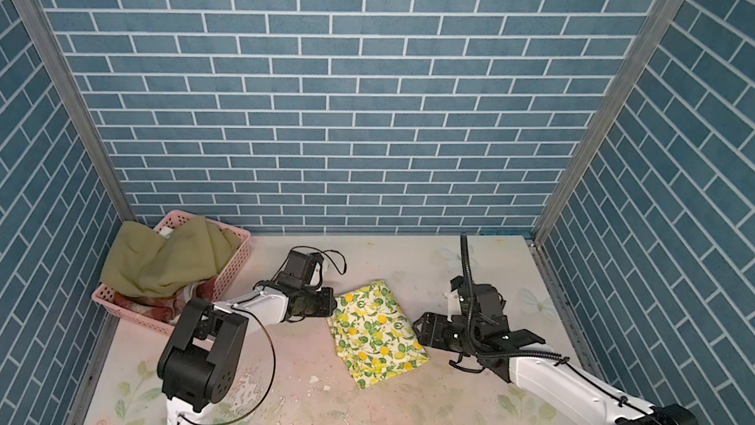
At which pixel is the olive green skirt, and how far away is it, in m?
(138, 260), 1.088 m
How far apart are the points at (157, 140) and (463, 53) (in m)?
0.732
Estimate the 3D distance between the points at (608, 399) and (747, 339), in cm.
37.4
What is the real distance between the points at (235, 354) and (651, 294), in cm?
83.2
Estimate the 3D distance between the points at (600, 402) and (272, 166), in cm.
87.6
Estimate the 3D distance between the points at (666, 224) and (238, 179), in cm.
95.7
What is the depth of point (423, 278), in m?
1.141
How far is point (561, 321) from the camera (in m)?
1.067
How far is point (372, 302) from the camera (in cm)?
103.9
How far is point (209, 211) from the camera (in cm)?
120.3
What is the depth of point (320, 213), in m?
1.229
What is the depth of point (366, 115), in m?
0.988
